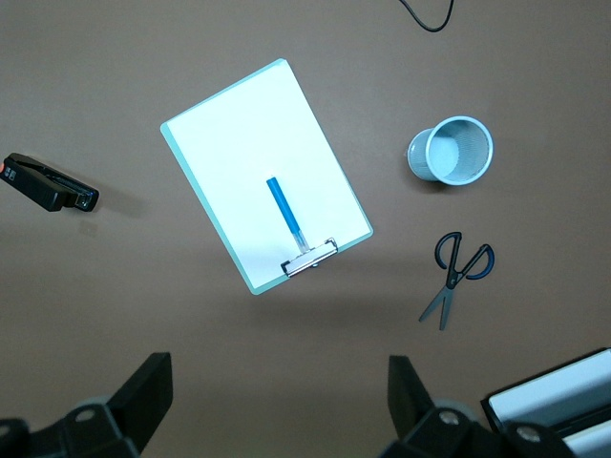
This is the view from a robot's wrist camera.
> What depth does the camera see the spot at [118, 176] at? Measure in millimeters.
around 585 mm
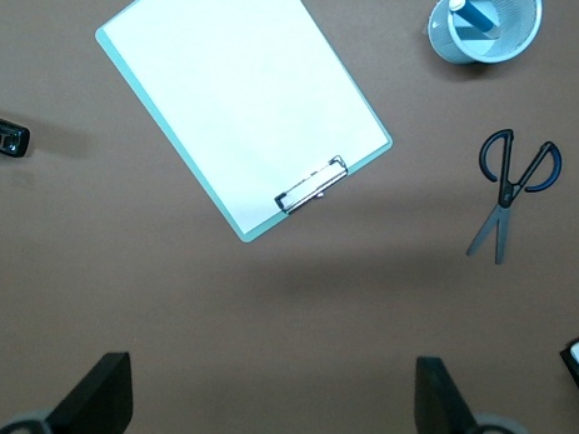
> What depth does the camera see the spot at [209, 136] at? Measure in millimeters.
around 583 mm
